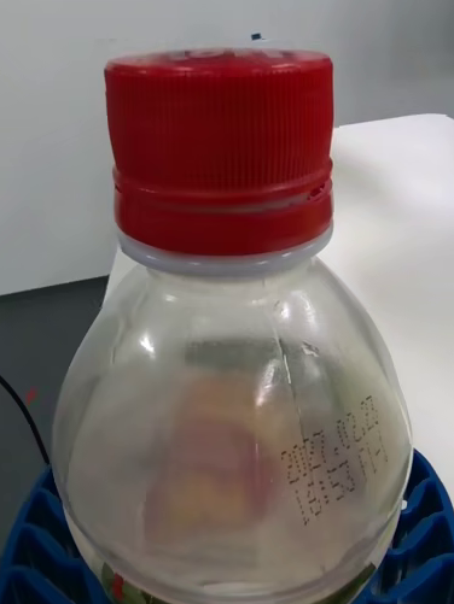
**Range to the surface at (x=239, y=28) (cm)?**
The surface at (x=239, y=28) sits about 154.8 centimetres away.

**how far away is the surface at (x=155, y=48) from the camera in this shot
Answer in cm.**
Maybe 155.8 centimetres.

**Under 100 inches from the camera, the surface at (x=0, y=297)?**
yes

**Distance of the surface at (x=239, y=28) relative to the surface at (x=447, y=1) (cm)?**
Roughly 73.9 centimetres.

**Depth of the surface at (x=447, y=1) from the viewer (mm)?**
The camera is 1567 millimetres from the surface at (x=447, y=1).

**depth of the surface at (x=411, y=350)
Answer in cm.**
38.0 centimetres or so.

